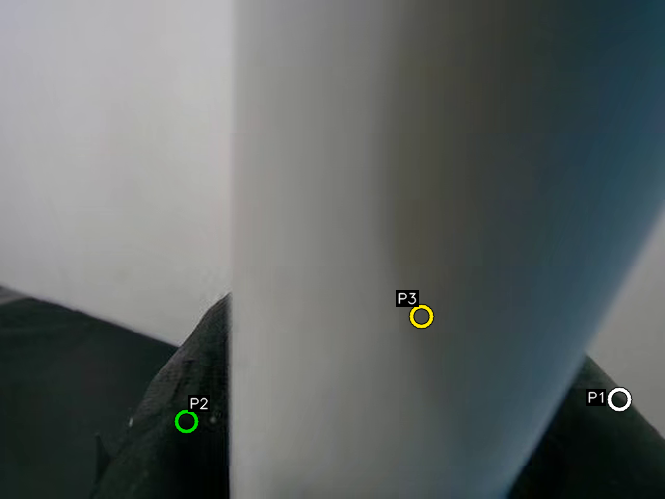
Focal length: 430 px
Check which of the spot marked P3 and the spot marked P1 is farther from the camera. The spot marked P3
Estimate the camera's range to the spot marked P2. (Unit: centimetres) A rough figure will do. Approximately 6 cm
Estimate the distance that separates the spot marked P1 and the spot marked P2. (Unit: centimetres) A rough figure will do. Approximately 7 cm
